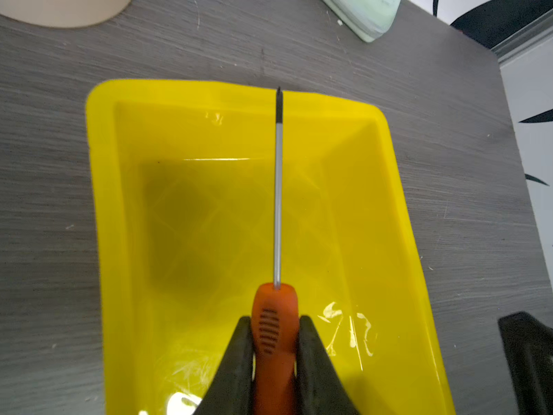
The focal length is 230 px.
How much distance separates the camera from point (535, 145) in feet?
1.438

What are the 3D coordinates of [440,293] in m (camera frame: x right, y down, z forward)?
(0.189, 0.093, 0.277)

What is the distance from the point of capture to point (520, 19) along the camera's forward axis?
443 millimetres

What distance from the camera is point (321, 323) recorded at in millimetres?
198

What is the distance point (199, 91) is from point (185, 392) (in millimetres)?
174

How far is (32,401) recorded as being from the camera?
4.98 inches

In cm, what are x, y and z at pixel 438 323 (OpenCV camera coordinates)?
(17.9, 11.9, 26.5)

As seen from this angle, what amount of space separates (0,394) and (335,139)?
9.69 inches

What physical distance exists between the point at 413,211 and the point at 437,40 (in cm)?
33.5

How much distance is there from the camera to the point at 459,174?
35.0 centimetres

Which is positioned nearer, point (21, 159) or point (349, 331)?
point (21, 159)

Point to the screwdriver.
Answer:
(277, 201)

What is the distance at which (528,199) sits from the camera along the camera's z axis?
1.461 feet

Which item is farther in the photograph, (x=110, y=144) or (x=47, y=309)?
(x=47, y=309)

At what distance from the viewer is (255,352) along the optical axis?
7.4 cm

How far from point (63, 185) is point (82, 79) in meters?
0.074

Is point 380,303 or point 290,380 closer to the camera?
point 290,380

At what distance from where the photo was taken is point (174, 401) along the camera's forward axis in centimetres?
15.1

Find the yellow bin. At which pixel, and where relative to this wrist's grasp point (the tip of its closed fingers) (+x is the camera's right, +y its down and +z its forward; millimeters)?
[101,215], offset (-69, -45, -2)
